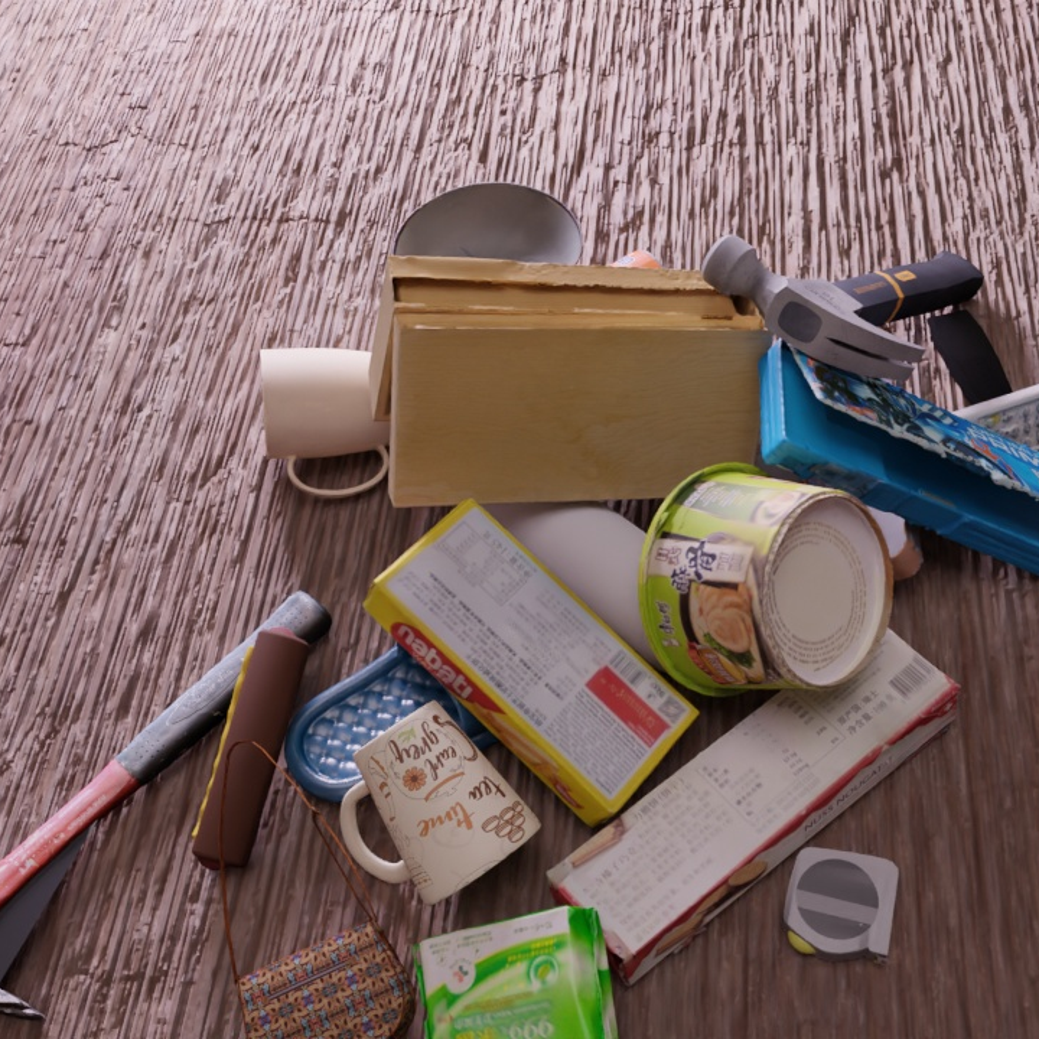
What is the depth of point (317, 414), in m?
0.934
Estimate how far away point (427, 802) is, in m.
0.752
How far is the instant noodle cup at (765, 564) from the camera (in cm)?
80.1
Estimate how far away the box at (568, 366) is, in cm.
88.3
